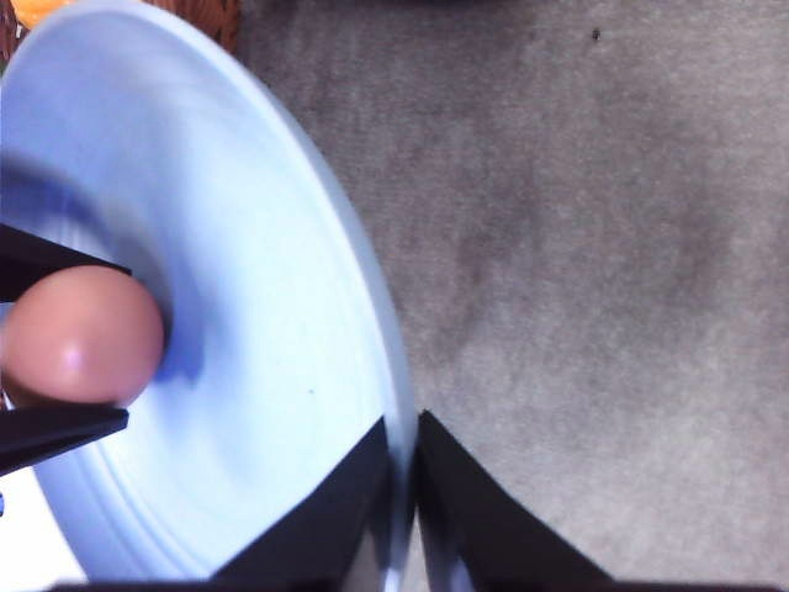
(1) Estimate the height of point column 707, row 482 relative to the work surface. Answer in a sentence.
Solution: Measured up from the work surface, point column 707, row 482 is at 0 millimetres.
